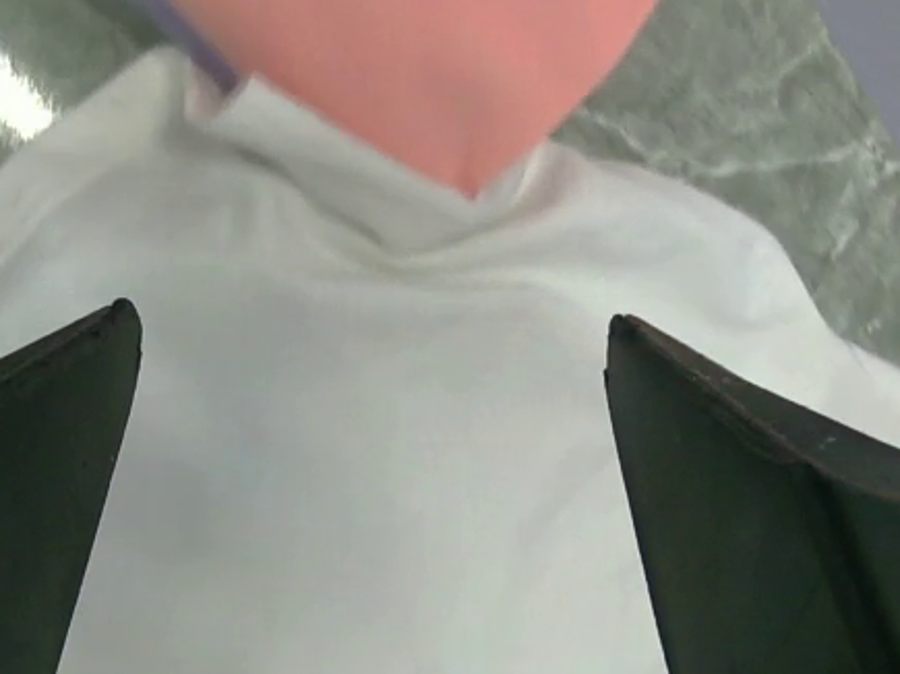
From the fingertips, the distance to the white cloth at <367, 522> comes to 231 millimetres.
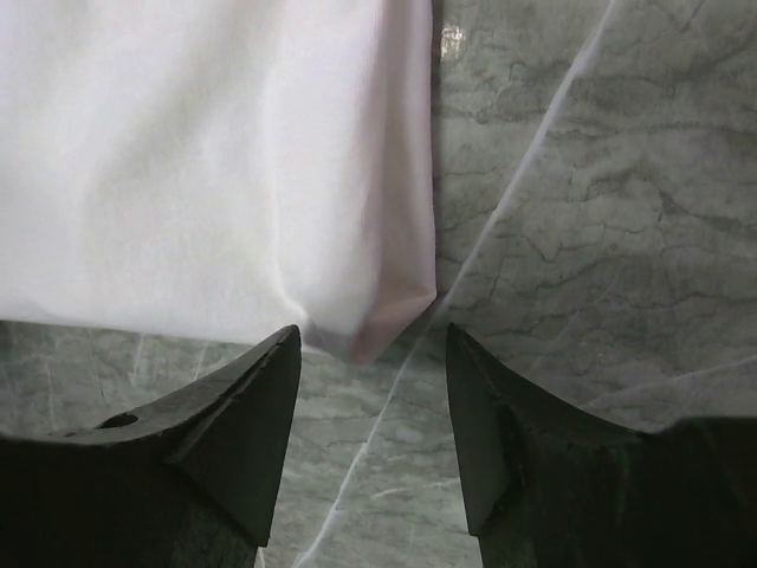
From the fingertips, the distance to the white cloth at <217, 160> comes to 71 millimetres.
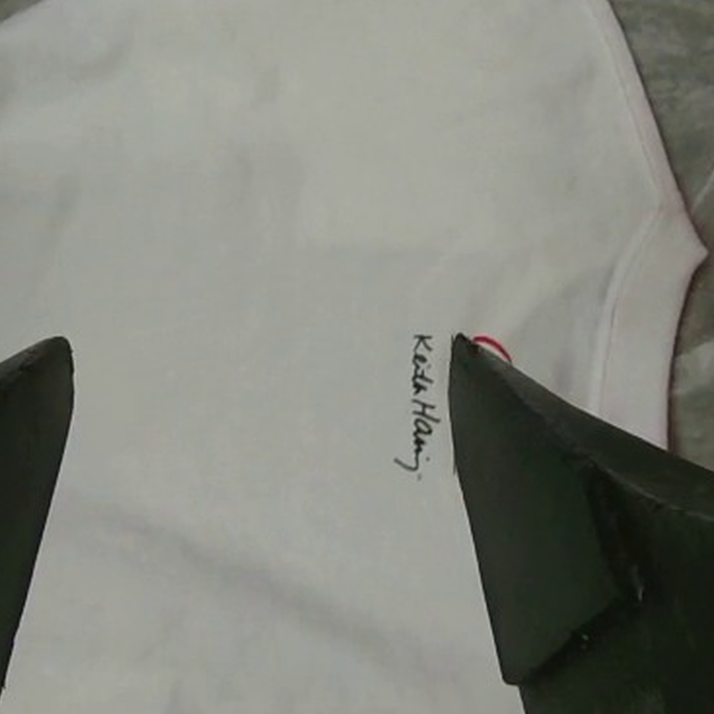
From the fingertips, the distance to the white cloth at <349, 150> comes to 245 millimetres.
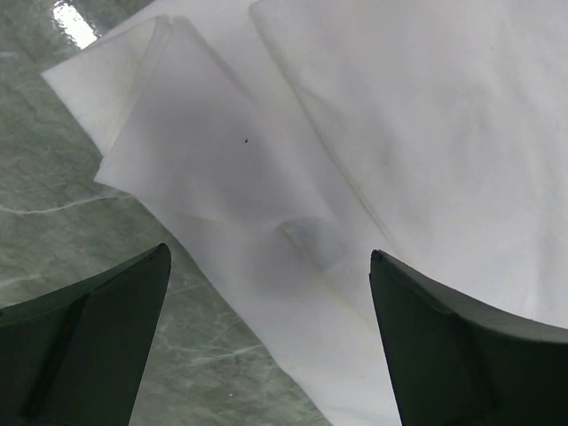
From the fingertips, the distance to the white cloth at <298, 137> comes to 63 millimetres.
